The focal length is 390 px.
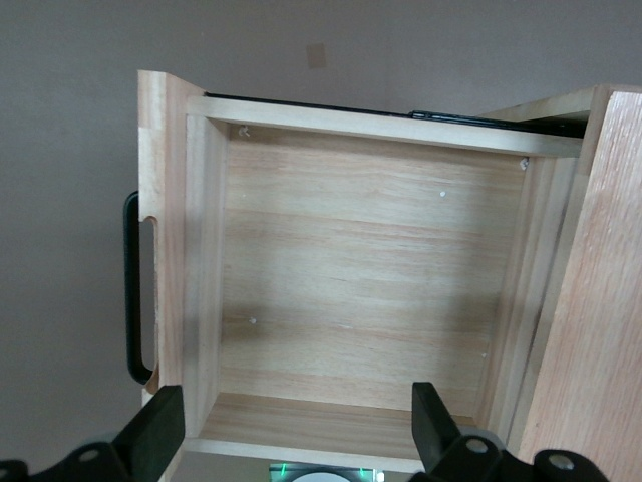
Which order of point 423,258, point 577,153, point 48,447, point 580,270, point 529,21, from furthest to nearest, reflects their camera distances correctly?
point 48,447 > point 529,21 > point 423,258 > point 577,153 > point 580,270

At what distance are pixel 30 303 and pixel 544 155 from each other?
71.3 centimetres

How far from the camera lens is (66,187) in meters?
0.558

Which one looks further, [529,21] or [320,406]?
[529,21]

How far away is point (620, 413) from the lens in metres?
0.258

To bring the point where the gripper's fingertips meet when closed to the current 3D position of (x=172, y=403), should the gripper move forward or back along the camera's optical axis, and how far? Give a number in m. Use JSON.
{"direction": "back", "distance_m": 0.028}

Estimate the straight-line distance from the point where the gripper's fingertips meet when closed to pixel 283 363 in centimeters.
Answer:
23.5

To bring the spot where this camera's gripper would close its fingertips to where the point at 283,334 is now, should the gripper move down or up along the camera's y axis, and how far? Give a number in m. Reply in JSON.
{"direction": "down", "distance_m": 0.034}

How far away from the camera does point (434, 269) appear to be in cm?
36.1

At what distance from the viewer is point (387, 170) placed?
33.9 centimetres

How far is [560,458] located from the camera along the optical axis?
0.095 metres

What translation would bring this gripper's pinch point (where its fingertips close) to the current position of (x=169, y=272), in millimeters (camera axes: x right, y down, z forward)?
(-95, -35, 104)

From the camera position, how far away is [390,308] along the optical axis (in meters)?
0.372

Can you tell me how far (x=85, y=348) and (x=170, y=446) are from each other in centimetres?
59.3

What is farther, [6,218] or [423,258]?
[6,218]

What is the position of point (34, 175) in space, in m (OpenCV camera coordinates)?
(-0.415, -0.103, 0.555)

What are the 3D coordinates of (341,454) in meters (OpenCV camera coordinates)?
(0.015, 0.180, 0.336)

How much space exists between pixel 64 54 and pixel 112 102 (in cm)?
8.2

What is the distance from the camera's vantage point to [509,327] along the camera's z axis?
1.114 feet

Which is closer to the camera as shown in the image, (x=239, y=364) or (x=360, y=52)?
(x=239, y=364)

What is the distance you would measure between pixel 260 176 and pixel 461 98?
331 millimetres

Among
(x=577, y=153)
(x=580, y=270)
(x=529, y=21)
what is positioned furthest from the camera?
(x=529, y=21)

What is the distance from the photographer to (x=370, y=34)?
50.4 cm

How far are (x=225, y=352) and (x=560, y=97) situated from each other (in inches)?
13.84

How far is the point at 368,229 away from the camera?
13.90 inches

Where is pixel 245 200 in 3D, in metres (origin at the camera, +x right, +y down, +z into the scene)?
(-0.070, -0.041, 0.348)

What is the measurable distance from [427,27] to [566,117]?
12.23 inches
